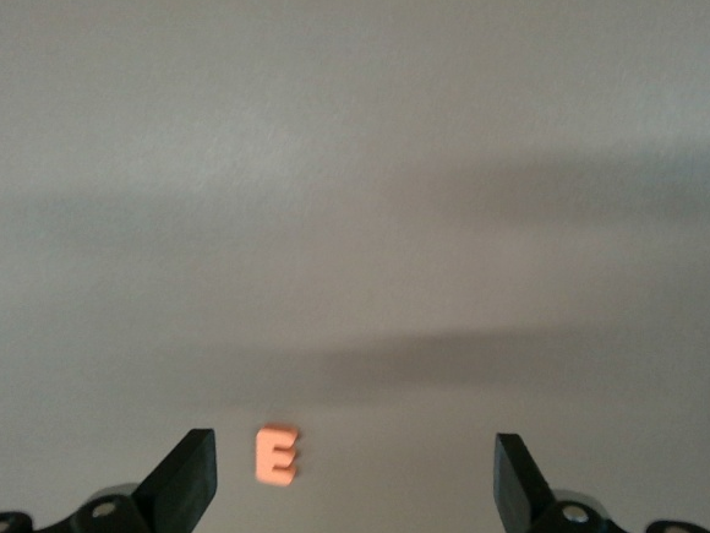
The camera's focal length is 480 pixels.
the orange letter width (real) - 0.8 inches.
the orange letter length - 1.3 inches.
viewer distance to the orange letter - 10.2 inches.
